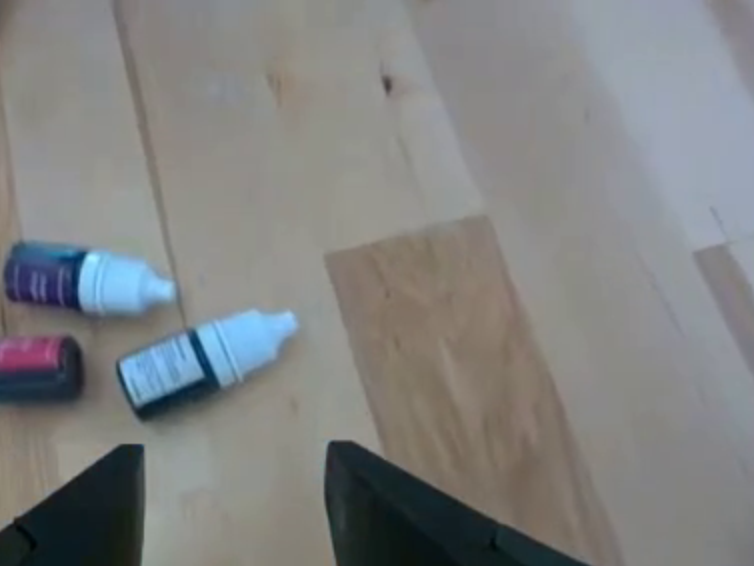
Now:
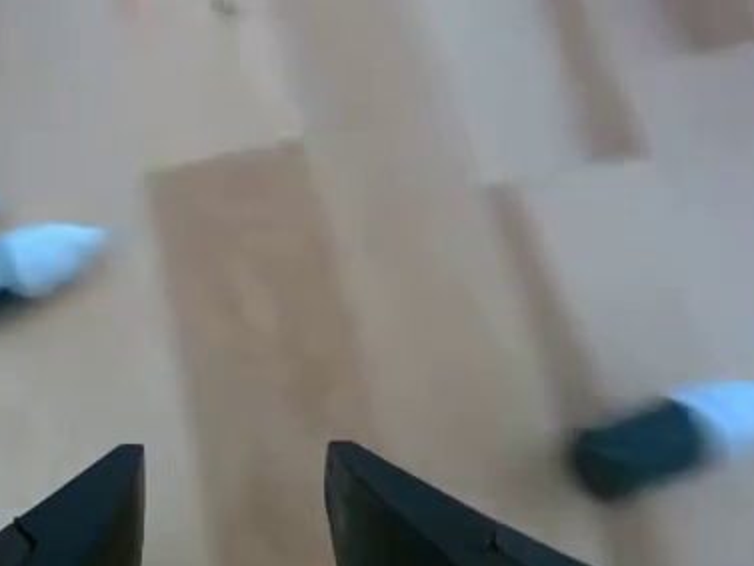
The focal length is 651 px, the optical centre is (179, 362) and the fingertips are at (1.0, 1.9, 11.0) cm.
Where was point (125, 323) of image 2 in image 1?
[318, 408]
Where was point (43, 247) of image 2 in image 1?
[234, 334]
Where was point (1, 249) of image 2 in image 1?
[190, 338]
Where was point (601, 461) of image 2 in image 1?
out of view
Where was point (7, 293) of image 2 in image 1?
[201, 382]
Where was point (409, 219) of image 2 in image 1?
[610, 289]
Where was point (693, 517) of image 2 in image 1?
out of view
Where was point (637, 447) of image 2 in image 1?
out of view
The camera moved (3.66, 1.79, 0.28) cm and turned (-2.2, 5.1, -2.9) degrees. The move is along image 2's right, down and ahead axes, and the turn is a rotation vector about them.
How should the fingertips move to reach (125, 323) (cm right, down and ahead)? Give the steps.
In image 1: (318, 408)
Lens distortion: small
With the camera's turn undone = (318, 408) rotated by (2.2, -5.1, 2.9) degrees = (256, 388)
Disparity in x = 256 − 125 = 131 px
Pixels from centre = 256 − 179 = 77 px
Depth = (focal length × move right − pixels from centre × move ahead) ÷ disparity = (651 × 3.66 − 77 × 0.28) ÷ 131 = (2382.66 − 21.56) ÷ 131 = 2361.1 ÷ 131 = 18.0 cm
Right of the camera = (x − centre x) × depth ÷ focal length = (125 − 179) × 18.0 ÷ 651 = -1.5 cm
Down from the camera = (y − centre y) × depth ÷ focal length = (323 − 362) × 18.0 ÷ 651 = -1.1 cm
From the fingertips = (right, down, depth) − fingertips = (-1.5, -1.1, 18.0) − (1.0, 1.9, 11.0) = (-2.5, -3.0, 7.0) cm
Between the fingers? no
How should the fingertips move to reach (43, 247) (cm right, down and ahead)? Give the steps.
In image 1: (234, 334)
Lens distortion: small
With the camera's turn undone = (234, 334) rotated by (2.2, -5.1, 2.9) degrees = (178, 310)
Disparity in x = 178 − 43 = 135 px
Pixels from centre = 178 − 179 = -1 px
Depth = (focal length × move right − pixels from centre × move ahead) ÷ disparity = (651 × 3.66 − (-1) × 0.28) ÷ 135 = (2382.66 − (-0.28)) ÷ 135 = 2382.94 ÷ 135 = 17.7 cm
Right of the camera = (x − centre x) × depth ÷ focal length = (43 − 179) × 17.7 ÷ 651 = -3.7 cm
Down from the camera = (y − centre y) × depth ÷ focal length = (247 − 362) × 17.7 ÷ 651 = -3.1 cm
From the fingertips = (right, down, depth) − fingertips = (-3.7, -3.1, 17.7) − (1.0, 1.9, 11.0) = (-4.7, -5.0, 6.7) cm
Between the fingers? no
